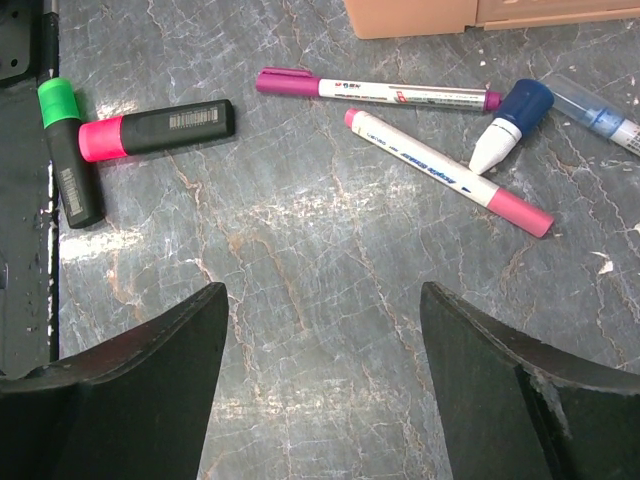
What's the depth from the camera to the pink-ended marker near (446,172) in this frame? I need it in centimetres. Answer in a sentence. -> The camera sees the pink-ended marker near (446,172) at a depth of 22.5 centimeters.
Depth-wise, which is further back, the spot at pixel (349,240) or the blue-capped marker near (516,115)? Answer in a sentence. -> Of the spot at pixel (349,240) and the blue-capped marker near (516,115), the more distant from the viewpoint is the spot at pixel (349,240).
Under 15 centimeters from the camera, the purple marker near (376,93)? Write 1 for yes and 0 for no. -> 0
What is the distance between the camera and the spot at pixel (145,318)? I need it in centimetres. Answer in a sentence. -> The spot at pixel (145,318) is at a depth of 27.4 centimeters.
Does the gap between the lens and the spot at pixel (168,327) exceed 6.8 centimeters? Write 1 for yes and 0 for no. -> 1
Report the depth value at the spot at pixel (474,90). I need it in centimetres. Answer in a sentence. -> From the lens, the spot at pixel (474,90) is about 22.7 centimeters away.
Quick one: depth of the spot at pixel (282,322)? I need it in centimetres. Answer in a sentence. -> The spot at pixel (282,322) lies at roughly 24.9 centimeters from the camera.
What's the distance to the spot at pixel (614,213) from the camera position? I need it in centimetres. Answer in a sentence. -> The photo places the spot at pixel (614,213) at a depth of 20.8 centimeters.
